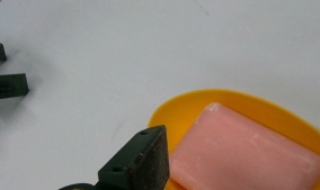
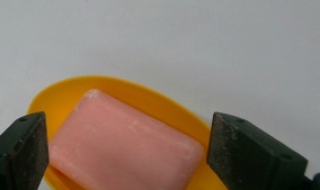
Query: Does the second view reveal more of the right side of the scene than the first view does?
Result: Yes.
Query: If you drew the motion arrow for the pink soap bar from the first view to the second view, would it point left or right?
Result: Left.
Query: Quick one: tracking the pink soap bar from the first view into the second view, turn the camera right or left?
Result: Left.
